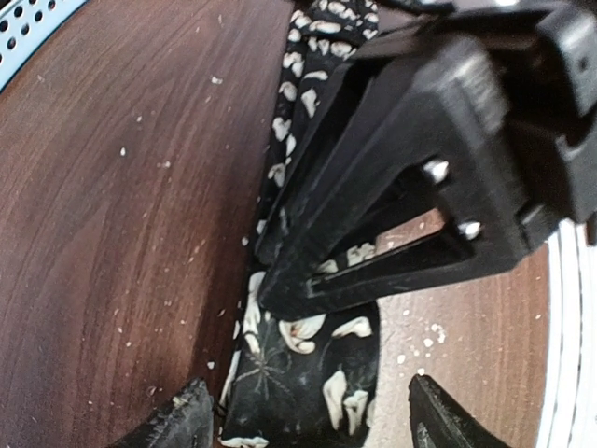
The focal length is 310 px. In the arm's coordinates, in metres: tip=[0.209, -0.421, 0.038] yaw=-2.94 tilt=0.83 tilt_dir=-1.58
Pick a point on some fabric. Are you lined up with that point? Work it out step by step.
Fabric: pixel (299, 389)
Where the gripper would land, going straight down: (305, 390)
Gap right in the picture: about -0.002 m
Gap up in the picture: about 0.000 m
Picture right, in the arm's axes = (cos(yaw), sin(yaw)) = (cos(-2.94), sin(-2.94)) = (-0.980, -0.200)
Picture up, in the arm's axes = (-sin(yaw), cos(yaw)) = (0.200, -0.980)
Move = gap right * picture right + gap up * picture up = -0.002 * (-0.980, -0.200) + 0.000 * (0.200, -0.980) = (0.002, 0.000) m
Target = tip + move = (0.209, -0.421) + (0.002, 0.000) = (0.211, -0.421) m
Distance to move = sqrt(0.002^2 + 0.000^2) = 0.002 m
Lined up (within 0.02 m)? 0.002 < 0.02, so yes
